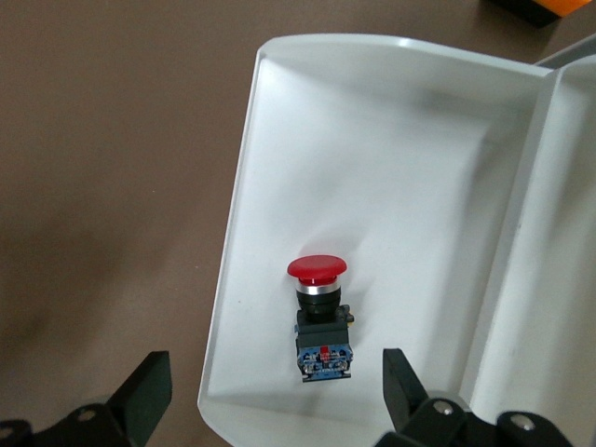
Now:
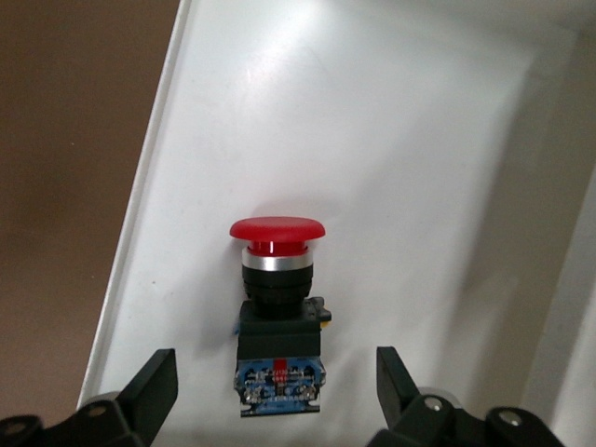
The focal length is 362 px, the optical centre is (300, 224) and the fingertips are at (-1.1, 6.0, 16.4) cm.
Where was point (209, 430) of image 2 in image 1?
[281, 391]
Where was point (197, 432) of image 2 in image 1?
[273, 393]
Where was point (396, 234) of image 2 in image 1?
[395, 259]
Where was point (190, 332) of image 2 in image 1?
[265, 330]
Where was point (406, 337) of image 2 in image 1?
[406, 330]
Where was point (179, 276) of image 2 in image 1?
[255, 295]
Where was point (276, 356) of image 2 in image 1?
[321, 345]
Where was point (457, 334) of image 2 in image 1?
[442, 327]
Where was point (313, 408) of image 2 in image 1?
[346, 375]
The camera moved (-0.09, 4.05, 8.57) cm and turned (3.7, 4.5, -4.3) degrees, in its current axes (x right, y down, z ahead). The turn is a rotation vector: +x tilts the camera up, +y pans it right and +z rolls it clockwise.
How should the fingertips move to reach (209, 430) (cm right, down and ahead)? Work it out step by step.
Same point in image 1: (281, 391)
Lens distortion: small
With the camera's turn undone = (281, 391) rotated by (-3.7, -4.5, 4.3) degrees = (237, 419)
Shift in x = 237 - 209 = 28 px
Pixels from centre = 237 - 300 = -63 px
Depth = (focal length × move right - pixels from centre × move ahead) / shift = (362 × (-0.09) - (-63) × 8.57) / 28 = (-32.58 - (-539.91)) / 28 = 507.33 / 28 = 18.1 cm
Right of the camera = (x - centre x) × depth / focal length = (209 - 300) × 18.1 / 362 = -4.6 cm
Down from the camera = (y - centre y) × depth / focal length = (430 - 224) × 18.1 / 362 = 10.3 cm
From the fingertips = (right, down, depth) - fingertips = (-4.6, 10.3, 18.1) - (-1.1, 6.0, 16.4) = (-3.5, 4.3, 1.7) cm
Would the fingertips close on that exact spot? no
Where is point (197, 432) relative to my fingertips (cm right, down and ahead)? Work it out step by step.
Same point in image 1: (273, 393)
Lens distortion: small
With the camera's turn undone = (273, 393) rotated by (-3.7, -4.5, 4.3) degrees = (229, 421)
Shift in x = 229 - 197 = 32 px
Pixels from centre = 229 - 300 = -71 px
Depth = (focal length × move right - pixels from centre × move ahead) / shift = (362 × (-0.09) - (-71) × 8.57) / 32 = (-32.58 - (-608.47)) / 32 = 575.89 / 32 = 18.0 cm
Right of the camera ≈ -5.1 cm
Down from the camera ≈ 10.5 cm
From the fingertips = (right, down, depth) - fingertips = (-5.1, 10.5, 18.0) - (-1.1, 6.0, 16.4) = (-4.0, 4.5, 1.6) cm
Would the fingertips close on that exact spot? no
